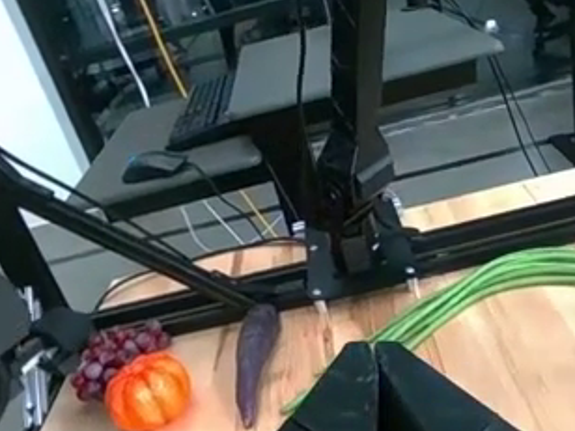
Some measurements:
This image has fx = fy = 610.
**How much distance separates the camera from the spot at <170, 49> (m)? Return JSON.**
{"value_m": 3.584}

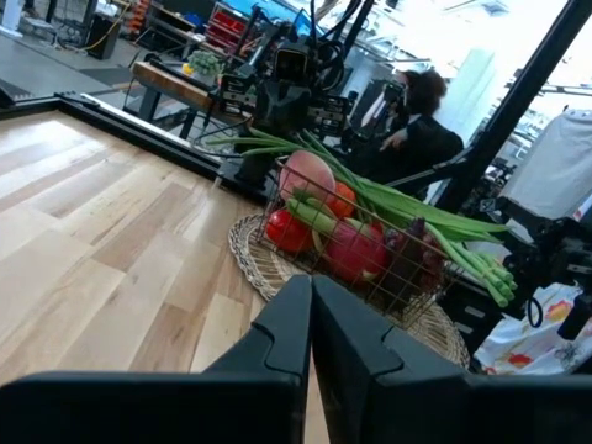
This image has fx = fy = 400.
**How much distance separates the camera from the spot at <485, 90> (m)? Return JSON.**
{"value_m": 4.962}

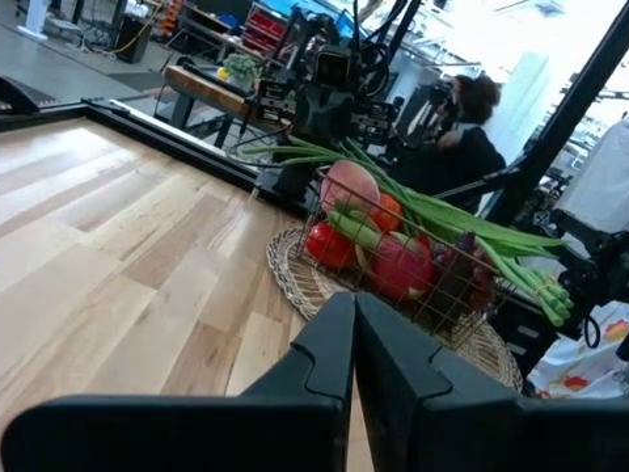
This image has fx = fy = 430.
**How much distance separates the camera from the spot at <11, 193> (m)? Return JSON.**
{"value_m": 0.426}

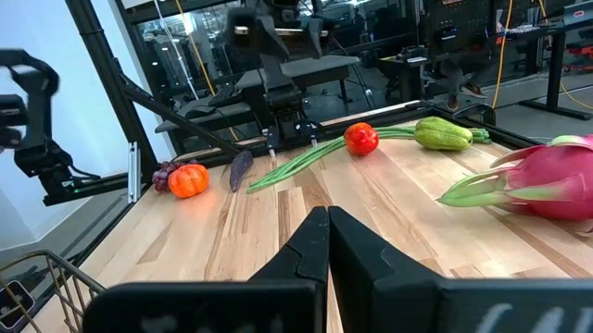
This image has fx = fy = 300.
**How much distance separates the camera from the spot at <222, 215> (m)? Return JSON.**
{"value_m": 0.514}

